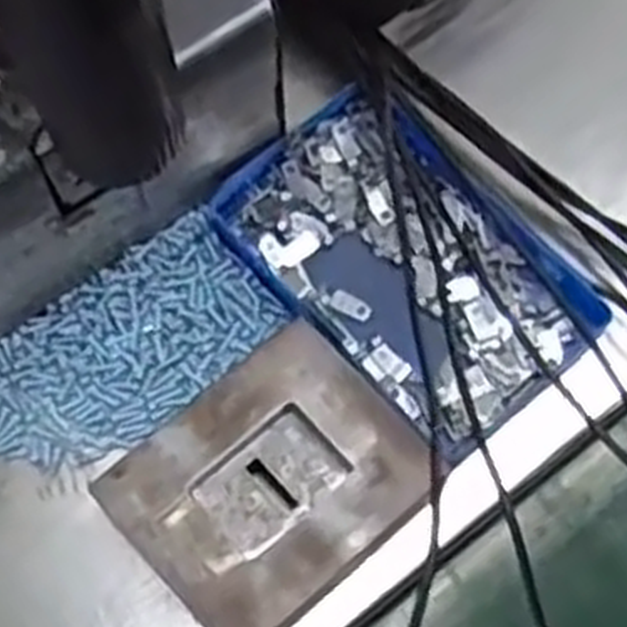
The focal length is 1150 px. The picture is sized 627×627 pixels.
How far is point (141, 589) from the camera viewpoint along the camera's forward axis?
329 mm

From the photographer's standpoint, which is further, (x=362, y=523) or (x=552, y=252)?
(x=552, y=252)

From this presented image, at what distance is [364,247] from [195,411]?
0.08 m

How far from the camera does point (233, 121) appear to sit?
353mm

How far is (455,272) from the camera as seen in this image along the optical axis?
1.183 feet

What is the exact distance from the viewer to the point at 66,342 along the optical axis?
357mm

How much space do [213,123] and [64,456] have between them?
0.11 m

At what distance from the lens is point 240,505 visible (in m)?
0.32

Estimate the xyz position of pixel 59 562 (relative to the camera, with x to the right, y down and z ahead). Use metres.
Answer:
(-0.074, 0.072, 0.331)

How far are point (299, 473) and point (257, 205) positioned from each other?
0.303 ft

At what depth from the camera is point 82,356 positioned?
35.6 centimetres

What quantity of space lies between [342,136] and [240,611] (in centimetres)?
15.7

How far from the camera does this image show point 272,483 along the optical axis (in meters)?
0.33

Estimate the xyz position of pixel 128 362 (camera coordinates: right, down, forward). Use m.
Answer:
(-0.057, 0.015, 0.354)

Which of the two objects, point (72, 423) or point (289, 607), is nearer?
point (289, 607)

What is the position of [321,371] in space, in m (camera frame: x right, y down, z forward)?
(0.002, 0.017, 0.330)

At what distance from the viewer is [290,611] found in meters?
0.30

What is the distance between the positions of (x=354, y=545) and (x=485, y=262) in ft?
0.34

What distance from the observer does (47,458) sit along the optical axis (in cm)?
34.3

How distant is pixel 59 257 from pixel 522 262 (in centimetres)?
14.0

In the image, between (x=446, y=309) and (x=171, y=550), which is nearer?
(x=171, y=550)
